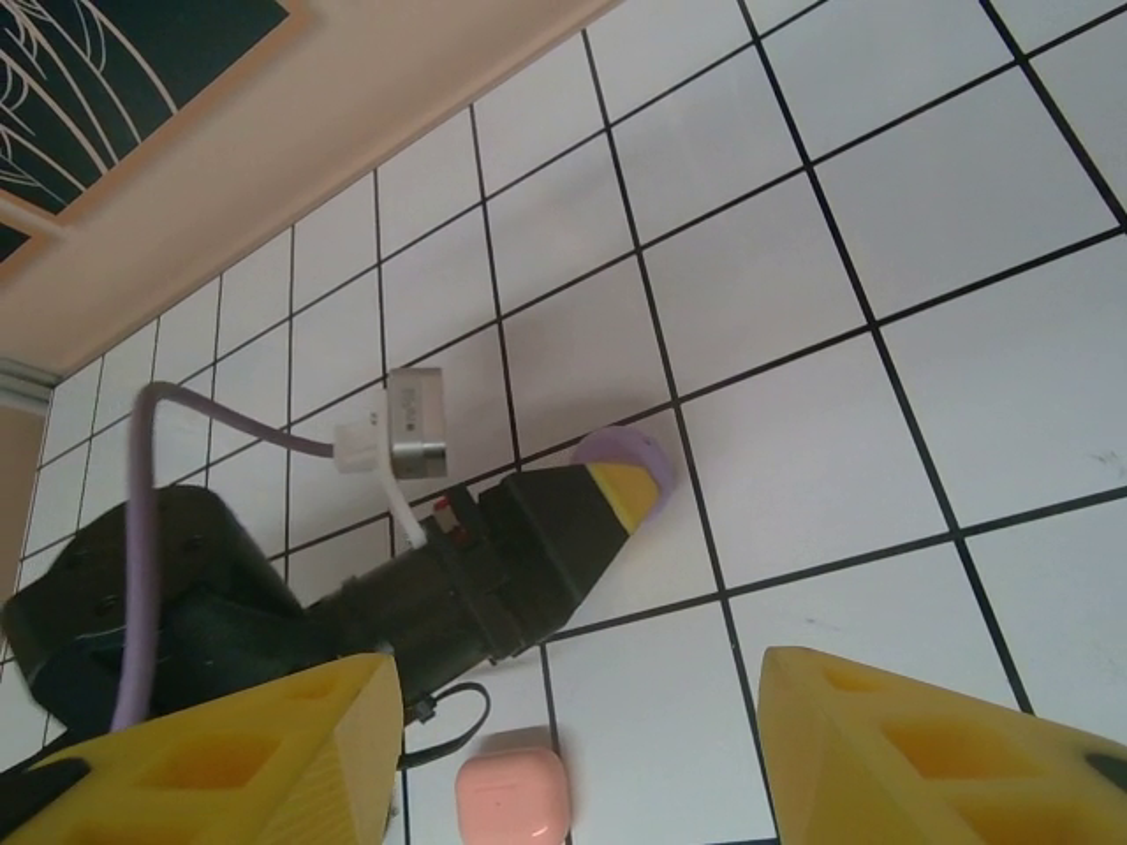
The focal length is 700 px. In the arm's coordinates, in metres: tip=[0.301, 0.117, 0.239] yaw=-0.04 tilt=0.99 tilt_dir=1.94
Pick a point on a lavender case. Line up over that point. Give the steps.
Lavender case: at (631, 455)
Where the gripper would land: (881, 708)
Offset right in the picture ~ -0.082 m
Offset up in the picture ~ 0.112 m
Picture right, in the arm's axes = (cos(yaw), sin(yaw)) = (cos(-0.04), sin(-0.04)) = (0.999, -0.040)
Picture up, in the arm's axes = (-sin(yaw), cos(yaw)) = (0.040, 0.999)
Move = offset right * picture right + offset up * picture up = -0.082 * (0.999, -0.040) + 0.112 * (0.040, 0.999) = (-0.077, 0.115) m
Target = tip + move = (0.301, 0.117) + (-0.077, 0.115) = (0.224, 0.232) m
Distance to move = sqrt((-0.077)**2 + 0.115**2) = 0.138 m
Lined up already (within 0.02 m)? 0.138 >= 0.02, so no
